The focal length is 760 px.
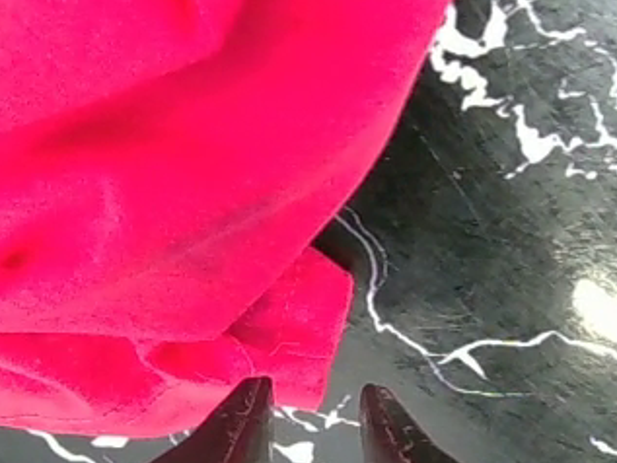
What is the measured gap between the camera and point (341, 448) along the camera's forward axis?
0.619 ft

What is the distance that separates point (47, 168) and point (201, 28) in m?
0.03

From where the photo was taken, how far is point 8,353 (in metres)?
0.16

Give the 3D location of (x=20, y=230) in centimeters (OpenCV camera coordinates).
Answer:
(-4.8, 0.0, 12.8)

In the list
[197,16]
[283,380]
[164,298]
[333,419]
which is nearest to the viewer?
[197,16]

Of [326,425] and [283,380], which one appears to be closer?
[283,380]

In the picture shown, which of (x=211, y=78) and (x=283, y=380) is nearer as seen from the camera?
(x=211, y=78)

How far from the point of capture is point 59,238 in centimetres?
12.9

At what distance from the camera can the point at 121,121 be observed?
0.12m

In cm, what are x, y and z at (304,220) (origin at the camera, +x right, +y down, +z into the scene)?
(-0.1, -0.2, 13.7)

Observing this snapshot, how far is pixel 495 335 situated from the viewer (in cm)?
16.6

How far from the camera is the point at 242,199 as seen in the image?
12.7 centimetres

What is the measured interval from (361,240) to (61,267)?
0.06 metres

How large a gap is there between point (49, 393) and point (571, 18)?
132 mm

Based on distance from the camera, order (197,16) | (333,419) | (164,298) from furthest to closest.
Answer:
(333,419) → (164,298) → (197,16)

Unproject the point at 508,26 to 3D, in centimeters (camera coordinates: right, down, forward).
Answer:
(3.6, -3.6, 13.8)

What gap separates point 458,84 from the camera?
0.473 ft

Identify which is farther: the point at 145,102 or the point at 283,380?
the point at 283,380

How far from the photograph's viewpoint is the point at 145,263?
0.429ft

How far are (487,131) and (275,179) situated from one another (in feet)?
0.15

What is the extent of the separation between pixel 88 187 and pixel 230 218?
23 mm

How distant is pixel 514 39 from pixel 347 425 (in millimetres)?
98

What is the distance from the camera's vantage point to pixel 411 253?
6.36 inches
